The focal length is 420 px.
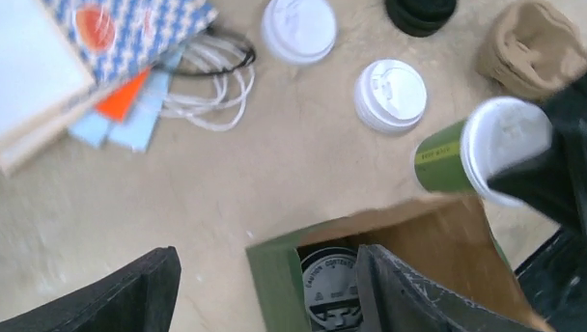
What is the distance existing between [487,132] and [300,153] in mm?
214

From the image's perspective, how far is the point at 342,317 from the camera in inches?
12.94

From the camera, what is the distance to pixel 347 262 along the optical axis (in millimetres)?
334

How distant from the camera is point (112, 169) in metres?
0.444

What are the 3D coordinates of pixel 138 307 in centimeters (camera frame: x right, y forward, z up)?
(-4.0, 10.6, -3.7)

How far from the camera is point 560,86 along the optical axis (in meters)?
0.485

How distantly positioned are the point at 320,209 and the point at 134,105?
0.773ft

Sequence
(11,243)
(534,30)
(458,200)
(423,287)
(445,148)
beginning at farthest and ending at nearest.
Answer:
(534,30), (11,243), (445,148), (458,200), (423,287)

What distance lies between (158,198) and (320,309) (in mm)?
221

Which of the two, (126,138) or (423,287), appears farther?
(126,138)

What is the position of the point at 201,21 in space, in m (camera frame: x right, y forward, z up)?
(-0.099, 0.449, 0.154)

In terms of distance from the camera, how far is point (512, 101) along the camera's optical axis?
33.8 centimetres

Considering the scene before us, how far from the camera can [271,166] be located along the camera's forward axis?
47.8cm

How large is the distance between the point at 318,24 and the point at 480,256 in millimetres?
344

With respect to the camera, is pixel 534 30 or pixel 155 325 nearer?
pixel 155 325

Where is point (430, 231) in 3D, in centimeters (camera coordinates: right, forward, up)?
(9.0, 27.1, -4.3)

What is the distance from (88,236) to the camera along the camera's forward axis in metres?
0.427

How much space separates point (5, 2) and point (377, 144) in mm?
427

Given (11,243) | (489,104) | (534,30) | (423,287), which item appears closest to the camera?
(423,287)

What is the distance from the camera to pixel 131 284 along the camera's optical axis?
0.103m

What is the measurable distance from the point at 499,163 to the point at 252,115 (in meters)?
0.269

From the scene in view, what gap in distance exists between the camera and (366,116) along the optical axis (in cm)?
49.8

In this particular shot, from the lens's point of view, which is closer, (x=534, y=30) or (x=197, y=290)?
(x=197, y=290)
